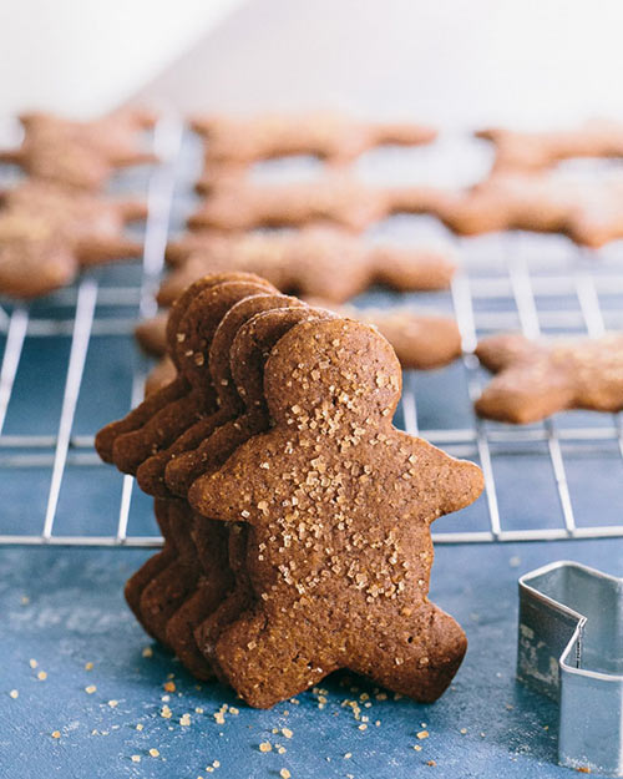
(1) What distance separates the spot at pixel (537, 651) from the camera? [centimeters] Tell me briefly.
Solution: The camera sees the spot at pixel (537, 651) at a depth of 39.7 cm.
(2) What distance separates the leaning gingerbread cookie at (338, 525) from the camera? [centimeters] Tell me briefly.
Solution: The camera sees the leaning gingerbread cookie at (338, 525) at a depth of 37.8 cm.
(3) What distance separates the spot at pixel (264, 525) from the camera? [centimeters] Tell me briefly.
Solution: The camera sees the spot at pixel (264, 525) at a depth of 37.6 cm.
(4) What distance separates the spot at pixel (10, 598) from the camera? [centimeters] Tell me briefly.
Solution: The camera sees the spot at pixel (10, 598) at a depth of 44.8 cm.
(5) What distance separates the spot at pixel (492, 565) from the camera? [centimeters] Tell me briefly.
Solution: The camera sees the spot at pixel (492, 565) at a depth of 46.3 cm.
